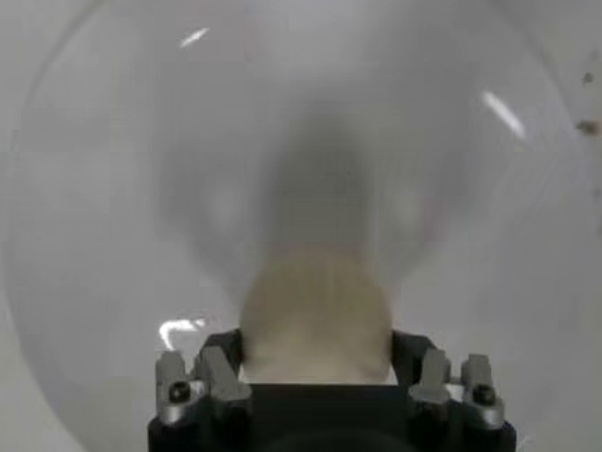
Determine whether point [462, 17] or point [329, 396] is closer to the camera. Use a full sentence. -> From the camera's viewpoint, the closer of point [462, 17] and point [329, 396] is point [329, 396].
ok so point [524, 243] and point [17, 273], which one is further away from the camera in this shot
Use a full sentence. -> Of point [524, 243] and point [17, 273], the one farther from the camera is point [524, 243].
From point [20, 358], how far is point [329, 396]? I need it in centimetres. Use a full sentence. -> distance from point [20, 358] to point [329, 396] is roughly 19.5 cm
